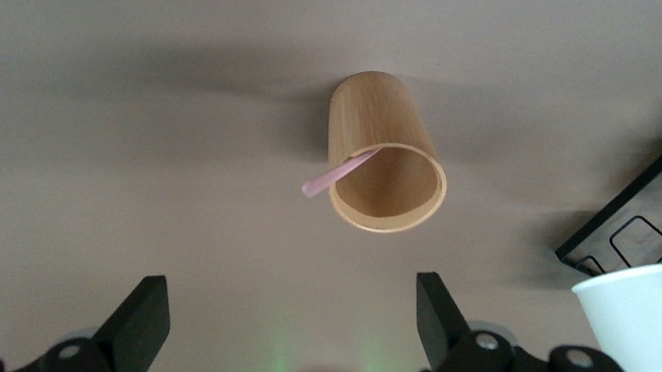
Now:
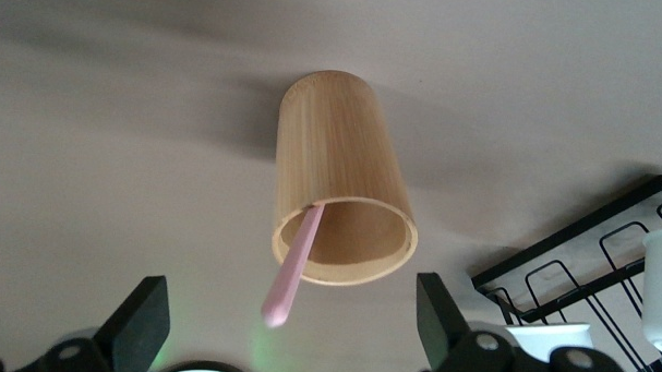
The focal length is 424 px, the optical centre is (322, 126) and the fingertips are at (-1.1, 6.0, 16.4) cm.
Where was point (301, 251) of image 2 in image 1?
[337, 174]
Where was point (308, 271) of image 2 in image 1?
[362, 221]
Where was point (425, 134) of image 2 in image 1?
[458, 111]
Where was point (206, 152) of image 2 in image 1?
[279, 162]
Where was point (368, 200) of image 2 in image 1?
[391, 144]
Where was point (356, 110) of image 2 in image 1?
[382, 92]
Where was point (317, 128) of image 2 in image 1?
[353, 110]
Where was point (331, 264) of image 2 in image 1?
[384, 216]
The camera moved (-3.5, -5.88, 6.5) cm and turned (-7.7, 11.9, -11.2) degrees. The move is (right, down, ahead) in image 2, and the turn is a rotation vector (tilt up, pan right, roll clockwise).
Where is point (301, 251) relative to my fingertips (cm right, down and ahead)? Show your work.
Same point in image 1: (337, 174)
Lens distortion: small
With the camera's turn undone = (337, 174) rotated by (7.7, -11.9, 11.2) degrees = (245, 111)
Disparity in y = 111 - 251 = -140 px
Pixels from centre = 111 - 126 = -15 px
Depth = (focal length × move down - pixels from centre × move ahead) / disparity = (424 × (-5.88) - (-15) × 6.5) / (-140) = (-2493.12 - (-97.5)) / (-140) = -2395.62 / (-140) = 17.1 cm
Right of the camera = (x - centre x) × depth / focal length = (301 - 322) × 17.1 / 424 = -0.8 cm
Down from the camera = (y - centre y) × depth / focal length = (251 - 126) × 17.1 / 424 = 5.0 cm
From the fingertips = (right, down, depth) - fingertips = (-0.8, 5.0, 17.1) - (-1.1, 6.0, 16.4) = (0.3, -1.0, 0.7) cm
Between the fingers? maybe
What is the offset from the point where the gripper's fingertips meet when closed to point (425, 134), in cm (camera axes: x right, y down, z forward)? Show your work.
Same point in image 1: (458, 111)
Lens distortion: small
With the camera's turn undone = (458, 111) rotated by (7.7, -11.9, 11.2) degrees = (373, 73)
Disparity in y = 73 - 134 = -61 px
Pixels from centre = 73 - 126 = -53 px
Depth = (focal length × move down - pixels from centre × move ahead) / disparity = (424 × (-5.88) - (-53) × 6.5) / (-61) = (-2493.12 - (-344.5)) / (-61) = -2148.62 / (-61) = 35.2 cm
Right of the camera = (x - centre x) × depth / focal length = (425 - 322) × 35.2 / 424 = 8.6 cm
Down from the camera = (y - centre y) × depth / focal length = (134 - 126) × 35.2 / 424 = 0.7 cm
From the fingertips = (right, down, depth) - fingertips = (8.6, 0.7, 35.2) - (-1.1, 6.0, 16.4) = (9.7, -5.3, 18.8) cm
Between the fingers? no
